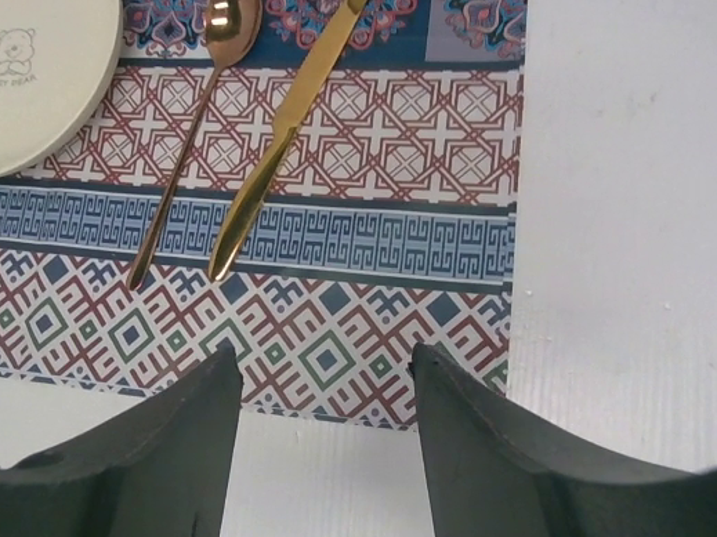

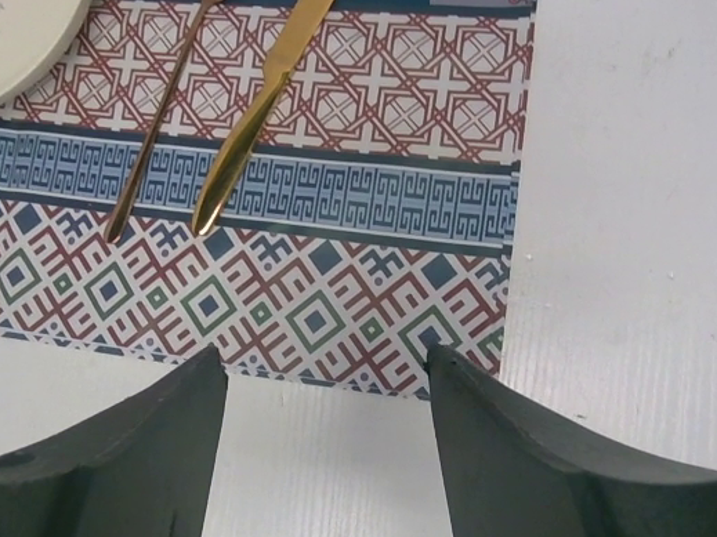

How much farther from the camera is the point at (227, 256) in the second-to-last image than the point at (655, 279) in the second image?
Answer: 48 mm
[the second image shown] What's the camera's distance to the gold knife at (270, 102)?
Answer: 312 mm
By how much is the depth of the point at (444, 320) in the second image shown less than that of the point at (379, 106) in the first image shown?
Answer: 45 mm
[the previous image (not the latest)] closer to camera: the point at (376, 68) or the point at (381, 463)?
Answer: The point at (381, 463)
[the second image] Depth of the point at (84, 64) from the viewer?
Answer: 331 mm
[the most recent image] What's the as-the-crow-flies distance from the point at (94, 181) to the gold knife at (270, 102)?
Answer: 117 mm
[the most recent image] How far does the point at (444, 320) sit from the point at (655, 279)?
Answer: 108 mm
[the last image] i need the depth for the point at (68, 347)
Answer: 307 mm
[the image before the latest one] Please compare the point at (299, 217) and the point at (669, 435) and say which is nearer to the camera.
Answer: The point at (669, 435)
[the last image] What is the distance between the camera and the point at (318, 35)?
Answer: 316 mm
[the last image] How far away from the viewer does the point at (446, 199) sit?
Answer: 295 mm
